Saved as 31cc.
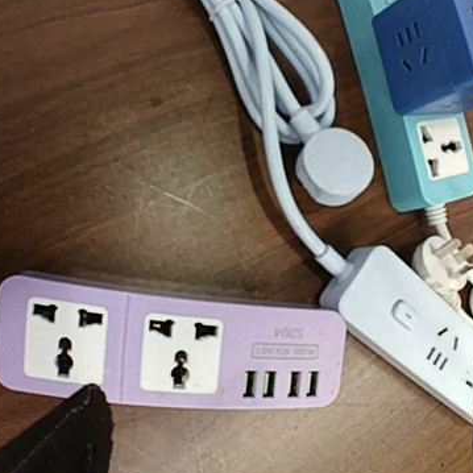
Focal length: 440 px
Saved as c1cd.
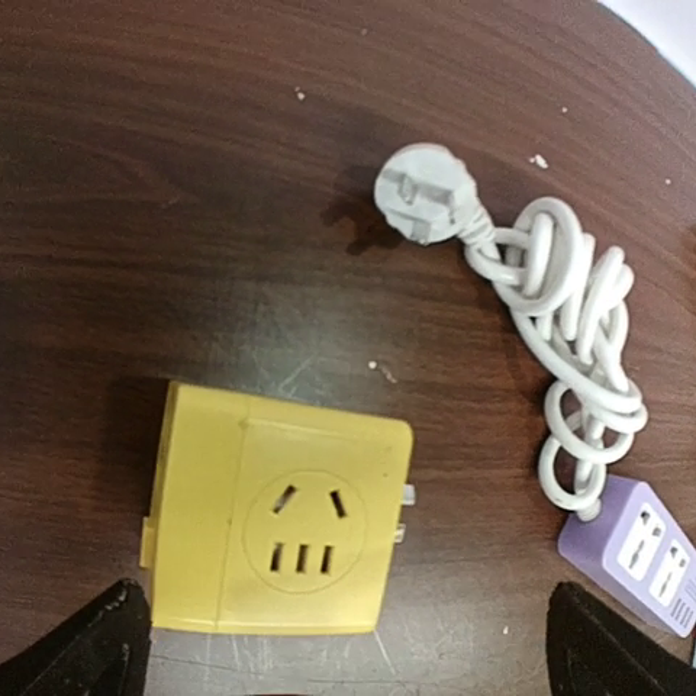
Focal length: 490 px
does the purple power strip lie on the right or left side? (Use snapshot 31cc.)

Left

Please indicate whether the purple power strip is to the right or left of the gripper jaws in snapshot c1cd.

Right

